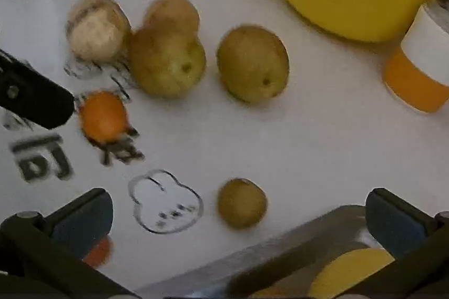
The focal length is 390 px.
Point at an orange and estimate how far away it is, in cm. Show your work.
Pixel: (104, 120)
Edges: (98, 91), (108, 143)
Apparent size = √((108 - 98)² + (143 - 91)²) = 53 px
Physical size ≈ 3.1 cm
Depth = focal length × physical size / apparent size = 390 × 3.1 / 53 = 22.8 cm
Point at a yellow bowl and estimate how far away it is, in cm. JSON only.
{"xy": [358, 6], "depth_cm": 37.8}
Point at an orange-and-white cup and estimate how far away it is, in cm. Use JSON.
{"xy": [434, 56], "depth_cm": 34.4}
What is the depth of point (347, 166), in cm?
28.4
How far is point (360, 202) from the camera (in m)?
0.260
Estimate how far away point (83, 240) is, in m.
0.101
